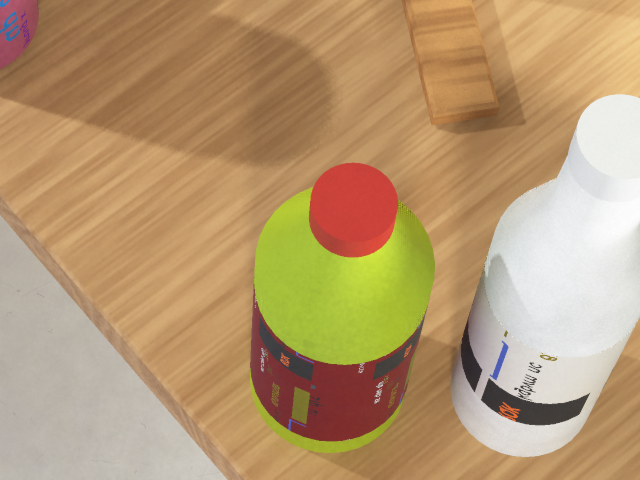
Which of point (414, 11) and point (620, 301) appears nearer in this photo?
point (620, 301)

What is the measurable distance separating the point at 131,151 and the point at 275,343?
0.170 m

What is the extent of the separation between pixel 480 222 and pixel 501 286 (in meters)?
0.165

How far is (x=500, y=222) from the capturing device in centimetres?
71.4

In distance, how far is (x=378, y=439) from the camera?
2.708ft

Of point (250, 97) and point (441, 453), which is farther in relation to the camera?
point (250, 97)

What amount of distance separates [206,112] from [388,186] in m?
0.219

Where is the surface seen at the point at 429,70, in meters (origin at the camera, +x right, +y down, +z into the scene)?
(0.049, -0.075, 0.885)

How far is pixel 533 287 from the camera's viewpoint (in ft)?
2.270

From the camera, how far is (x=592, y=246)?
0.666 meters

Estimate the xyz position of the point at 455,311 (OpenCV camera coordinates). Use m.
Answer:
(0.058, 0.031, 0.851)

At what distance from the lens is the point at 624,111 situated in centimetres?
63.1

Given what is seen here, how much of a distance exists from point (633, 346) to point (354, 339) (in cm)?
18.3

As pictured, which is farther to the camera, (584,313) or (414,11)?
(414,11)

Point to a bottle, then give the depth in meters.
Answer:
(338, 310), 0.703 meters

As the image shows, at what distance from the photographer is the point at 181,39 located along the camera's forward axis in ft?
2.950

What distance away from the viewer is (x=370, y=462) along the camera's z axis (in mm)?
821

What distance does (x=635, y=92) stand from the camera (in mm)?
899
